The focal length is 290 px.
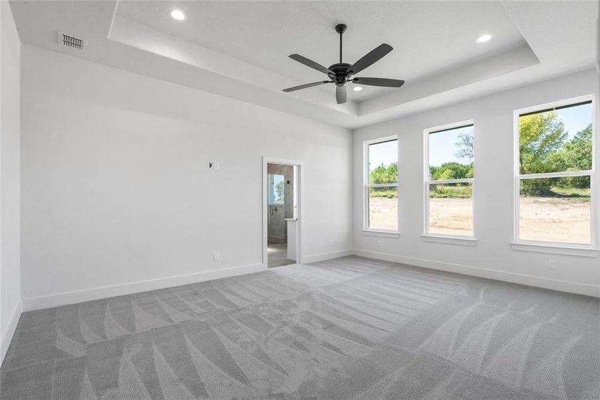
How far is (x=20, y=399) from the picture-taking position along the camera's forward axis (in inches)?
70.9

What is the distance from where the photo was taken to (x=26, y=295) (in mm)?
3205

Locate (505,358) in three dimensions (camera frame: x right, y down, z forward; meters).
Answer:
(1.61, 1.24, 2.28)

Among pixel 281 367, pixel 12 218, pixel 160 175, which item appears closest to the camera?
pixel 281 367

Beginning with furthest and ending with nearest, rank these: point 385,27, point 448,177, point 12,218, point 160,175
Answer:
1. point 448,177
2. point 160,175
3. point 385,27
4. point 12,218

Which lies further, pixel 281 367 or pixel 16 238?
pixel 16 238

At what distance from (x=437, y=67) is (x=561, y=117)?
185 centimetres

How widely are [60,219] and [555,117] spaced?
668cm

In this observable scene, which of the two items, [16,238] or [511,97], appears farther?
[511,97]

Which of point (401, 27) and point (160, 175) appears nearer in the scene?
point (401, 27)

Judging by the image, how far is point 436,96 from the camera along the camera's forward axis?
4.75 m

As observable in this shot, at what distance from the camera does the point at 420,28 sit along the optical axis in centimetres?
336

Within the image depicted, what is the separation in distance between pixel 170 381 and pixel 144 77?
3.78 meters

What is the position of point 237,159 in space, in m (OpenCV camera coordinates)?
(-1.06, -0.70, 4.93)

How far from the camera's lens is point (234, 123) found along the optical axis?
193 inches

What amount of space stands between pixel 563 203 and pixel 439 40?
2.86 metres

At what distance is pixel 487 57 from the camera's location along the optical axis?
4.03 metres

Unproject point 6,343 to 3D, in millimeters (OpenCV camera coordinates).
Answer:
(-2411, 1175, 2389)

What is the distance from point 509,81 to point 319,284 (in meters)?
4.01

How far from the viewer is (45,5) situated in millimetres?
2578

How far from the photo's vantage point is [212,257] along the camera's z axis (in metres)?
4.63

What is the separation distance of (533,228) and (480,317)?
214 centimetres

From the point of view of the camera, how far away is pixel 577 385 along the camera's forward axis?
6.39 ft
